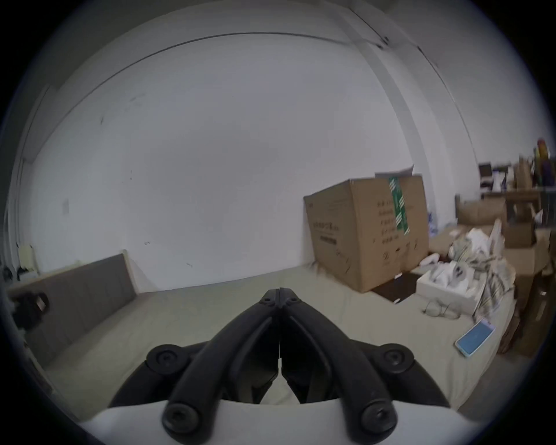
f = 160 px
From the viewpoint of this photo, the spot at <312, 301> is 25.6 inches away.
The z-distance from the camera to the spot at <197, 186> is 41.8 inches.
The spot at <193, 130> lies at roughly 40.7 inches from the camera.
The straight-line distance between the spot at <193, 130> and the spot at <261, 103> is 23.1 inches.
Between the spot at <261, 103> and the spot at <284, 281>, the object deeper in the scene is the spot at <261, 103>.
The spot at <284, 281> and the spot at <287, 137> sit about 40.7 inches from each other.
From the viewpoint of this photo, the spot at <287, 137> is 45.8 inches away.
Seen from the camera, the spot at <178, 112> lies at a depth of 39.3 inches.
